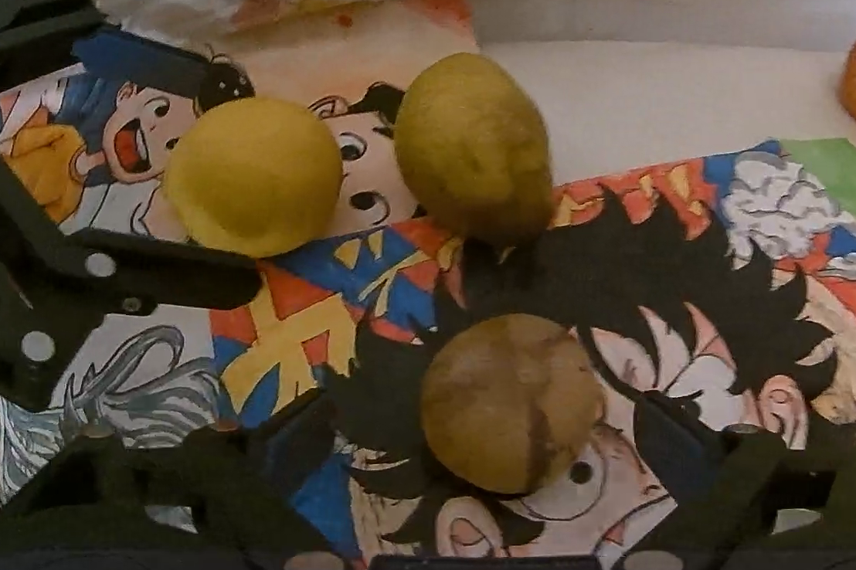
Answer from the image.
(1) If you stood facing the lens, would the lemon be on your right compared to the pear-shaped fruit located at [475, 147]?
Solution: yes
(2) For an observer opposite the camera and looking at it, does the pear-shaped fruit located at [475, 147] appear to the left of the lemon?
Solution: yes
(3) If the photo is cropped starting at the lower edge, would the round brownish fruit located at [506, 402] be removed before the lemon?
Solution: yes
(4) If a banner gradually covered the image from the top down, which of the round brownish fruit located at [506, 402] or the lemon would be hidden first?
Solution: the lemon
